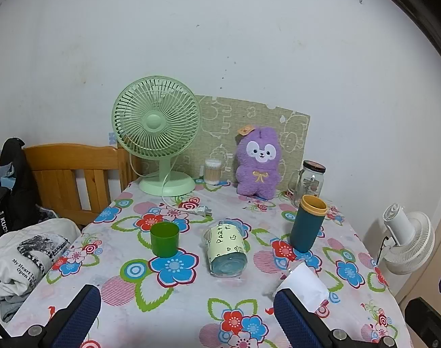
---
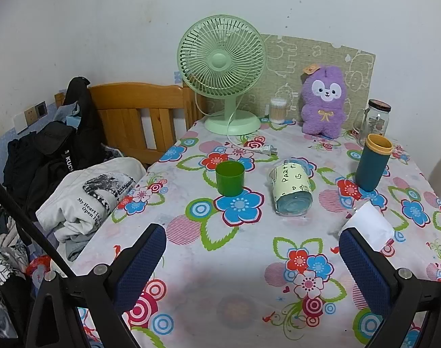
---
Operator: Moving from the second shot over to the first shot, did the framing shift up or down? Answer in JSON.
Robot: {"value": "up"}
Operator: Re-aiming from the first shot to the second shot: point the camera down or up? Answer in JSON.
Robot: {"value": "down"}
